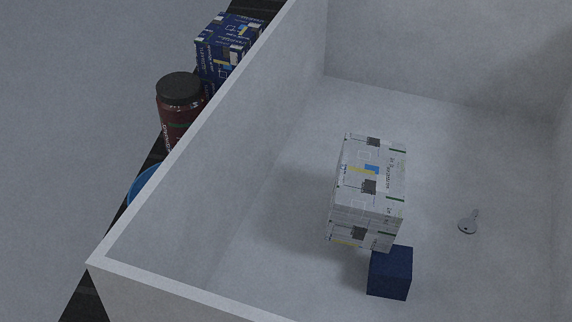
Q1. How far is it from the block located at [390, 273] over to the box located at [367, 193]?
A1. 93 mm

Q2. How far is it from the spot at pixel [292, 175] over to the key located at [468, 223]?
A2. 245 mm

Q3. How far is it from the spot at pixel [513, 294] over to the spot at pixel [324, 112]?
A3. 392 mm

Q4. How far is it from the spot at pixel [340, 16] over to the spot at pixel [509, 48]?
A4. 260 mm

